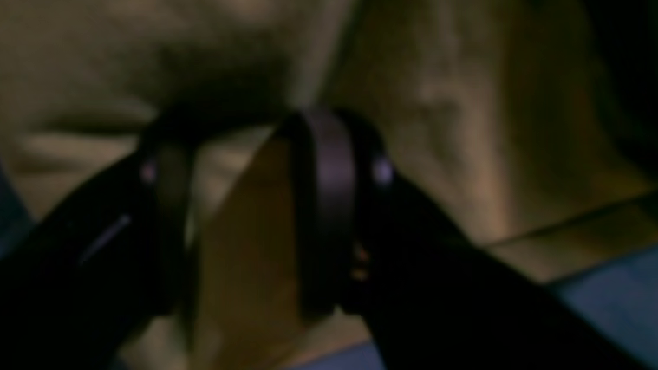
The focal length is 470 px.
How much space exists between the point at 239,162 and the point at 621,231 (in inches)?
3.55

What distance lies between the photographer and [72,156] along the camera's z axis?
99 mm

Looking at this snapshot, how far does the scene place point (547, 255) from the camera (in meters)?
0.119

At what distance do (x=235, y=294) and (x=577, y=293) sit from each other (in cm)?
8.2

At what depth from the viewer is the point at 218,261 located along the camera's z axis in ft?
0.343

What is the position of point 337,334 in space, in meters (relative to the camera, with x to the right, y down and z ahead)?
(0.002, 0.038, 0.122)

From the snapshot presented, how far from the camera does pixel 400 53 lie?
0.367ft

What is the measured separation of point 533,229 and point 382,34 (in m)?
0.058

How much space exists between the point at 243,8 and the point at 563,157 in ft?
0.264

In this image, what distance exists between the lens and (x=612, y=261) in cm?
12.3

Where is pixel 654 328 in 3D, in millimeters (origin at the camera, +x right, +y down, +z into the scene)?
(78, 35, 126)

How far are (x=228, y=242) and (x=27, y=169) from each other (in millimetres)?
48

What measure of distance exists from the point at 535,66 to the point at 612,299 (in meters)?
0.059

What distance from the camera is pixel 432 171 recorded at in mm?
114

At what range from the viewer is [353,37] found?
4.35 inches

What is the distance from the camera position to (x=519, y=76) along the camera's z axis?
0.385 ft

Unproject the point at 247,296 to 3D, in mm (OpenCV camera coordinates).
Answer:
(-19, 26, 106)

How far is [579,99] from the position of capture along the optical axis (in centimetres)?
11.7
